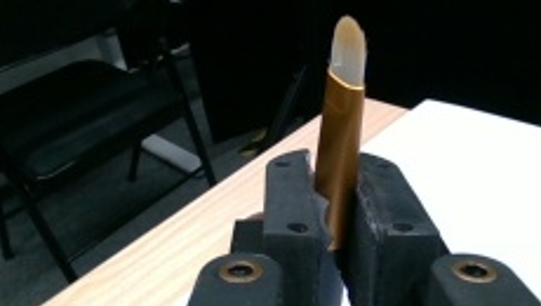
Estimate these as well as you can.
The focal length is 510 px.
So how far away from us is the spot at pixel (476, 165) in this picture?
Its depth is about 45.1 centimeters.
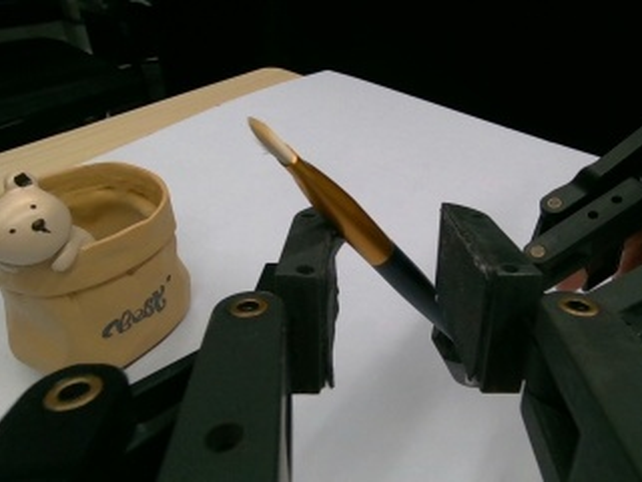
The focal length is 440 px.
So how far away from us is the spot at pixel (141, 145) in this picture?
Its depth is about 39.6 centimeters.
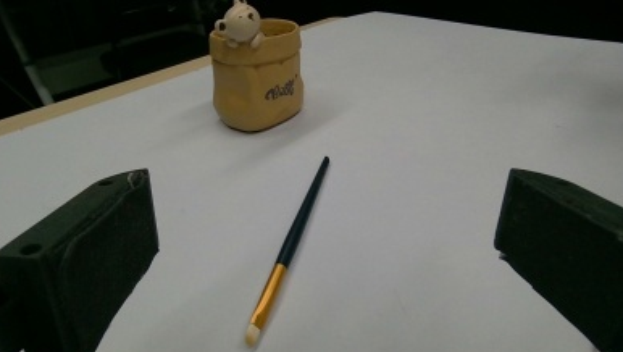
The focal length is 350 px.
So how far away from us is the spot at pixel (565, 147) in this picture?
Its depth is about 27.8 centimeters.
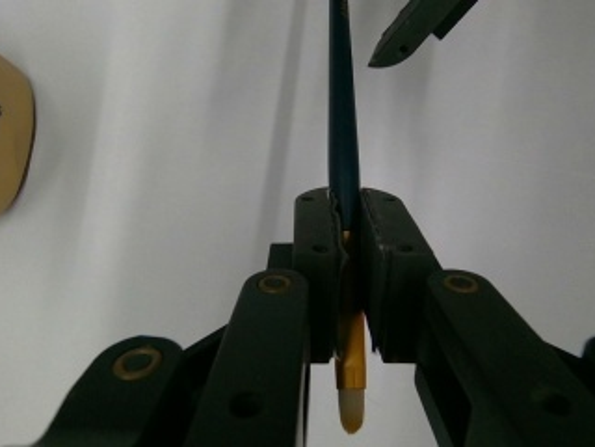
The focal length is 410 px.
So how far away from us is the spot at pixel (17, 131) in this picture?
Its depth is about 18.8 centimeters.
